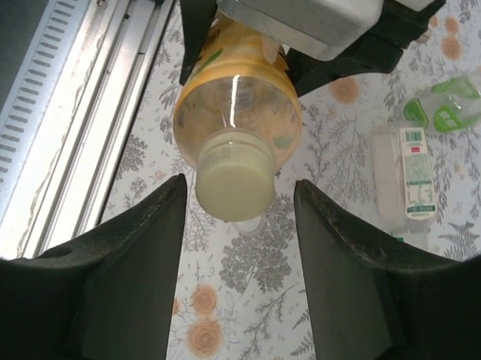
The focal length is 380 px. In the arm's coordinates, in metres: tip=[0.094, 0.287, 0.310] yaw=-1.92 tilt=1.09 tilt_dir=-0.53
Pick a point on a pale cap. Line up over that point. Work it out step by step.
Pale cap: pixel (235, 186)
Where the gripper would land: (239, 187)
Error right in the image ≈ -0.005 m
Error up in the image ≈ -0.001 m
Image right, in the arm's axes = (cos(yaw), sin(yaw)) = (cos(-1.92), sin(-1.92)) = (-0.342, -0.940)
Image up, in the arm's axes = (-sin(yaw), cos(yaw)) = (0.940, -0.342)
Move = error right × image right + error up × image up = -0.005 × (-0.342, -0.940) + (-0.001) × (0.940, -0.342) = (0.001, 0.005) m
Target = tip + move = (0.094, 0.287) + (0.001, 0.005) = (0.095, 0.292) m
Distance to move = √(0.001² + 0.005²) = 0.005 m
Lined up to begin with (within 0.02 m)? 0.005 < 0.02, so yes
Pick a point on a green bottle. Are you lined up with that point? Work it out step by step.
Green bottle: pixel (452, 100)
Where the gripper would land: (239, 187)
Error right in the image ≈ 0.330 m
Error up in the image ≈ 0.122 m
Image right, in the arm's axes = (cos(yaw), sin(yaw)) = (cos(-1.92), sin(-1.92)) = (-0.342, -0.940)
Image up, in the arm's axes = (-sin(yaw), cos(yaw)) = (0.940, -0.342)
Move = error right × image right + error up × image up = 0.330 × (-0.342, -0.940) + 0.122 × (0.940, -0.342) = (0.002, -0.352) m
Target = tip + move = (0.094, 0.287) + (0.002, -0.352) = (0.096, -0.065) m
Distance to move = √(0.002² + (-0.352)²) = 0.352 m
Lined up (within 0.02 m)? 0.352 ≥ 0.02, so no
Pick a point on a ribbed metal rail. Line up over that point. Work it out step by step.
Ribbed metal rail: pixel (31, 85)
Where the gripper would land: (239, 187)
Error right in the image ≈ -0.145 m
Error up in the image ≈ 0.124 m
Image right, in the arm's axes = (cos(yaw), sin(yaw)) = (cos(-1.92), sin(-1.92)) = (-0.342, -0.940)
Image up, in the arm's axes = (-sin(yaw), cos(yaw)) = (0.940, -0.342)
Move = error right × image right + error up × image up = -0.145 × (-0.342, -0.940) + 0.124 × (0.940, -0.342) = (0.166, 0.094) m
Target = tip + move = (0.094, 0.287) + (0.166, 0.094) = (0.260, 0.381) m
Distance to move = √(0.166² + 0.094²) = 0.191 m
Lined up to begin with (within 0.02 m)? 0.191 ≥ 0.02, so no
